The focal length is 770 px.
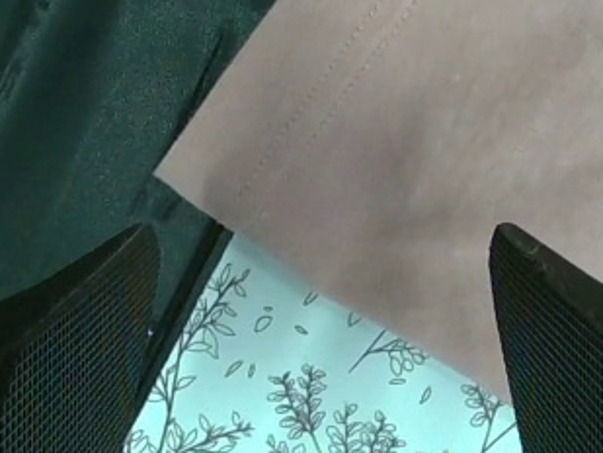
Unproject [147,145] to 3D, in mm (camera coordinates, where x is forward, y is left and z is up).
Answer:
(187, 38, 20)

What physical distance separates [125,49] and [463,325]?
0.10 meters

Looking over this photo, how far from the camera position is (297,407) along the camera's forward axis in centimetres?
20.0

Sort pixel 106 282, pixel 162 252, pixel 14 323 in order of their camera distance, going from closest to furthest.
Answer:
pixel 14 323 → pixel 106 282 → pixel 162 252

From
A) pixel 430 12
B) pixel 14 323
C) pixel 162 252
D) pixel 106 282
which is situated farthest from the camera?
pixel 162 252

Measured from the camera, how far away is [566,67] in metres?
0.17

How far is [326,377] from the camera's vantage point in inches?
7.78

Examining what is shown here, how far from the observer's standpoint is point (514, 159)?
17.9 cm

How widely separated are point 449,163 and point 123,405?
9.2 cm

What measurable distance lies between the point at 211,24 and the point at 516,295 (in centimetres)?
9.7

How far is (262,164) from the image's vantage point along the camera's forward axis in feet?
0.58

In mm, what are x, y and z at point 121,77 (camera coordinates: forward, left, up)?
(184, 43, 36)

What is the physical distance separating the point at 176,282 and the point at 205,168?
35 millimetres

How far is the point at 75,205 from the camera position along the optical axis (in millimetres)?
192

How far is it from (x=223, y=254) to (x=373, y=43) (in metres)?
0.06

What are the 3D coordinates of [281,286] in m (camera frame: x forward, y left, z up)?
(0.193, 0.005, -0.014)

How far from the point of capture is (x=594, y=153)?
0.585ft

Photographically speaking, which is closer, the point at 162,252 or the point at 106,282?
the point at 106,282

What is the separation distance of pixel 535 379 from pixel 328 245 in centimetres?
7.4

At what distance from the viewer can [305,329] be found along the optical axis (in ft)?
0.64

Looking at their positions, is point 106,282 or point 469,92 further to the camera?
point 469,92

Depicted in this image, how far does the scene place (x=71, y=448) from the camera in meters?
0.10

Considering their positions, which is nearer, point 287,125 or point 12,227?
point 287,125
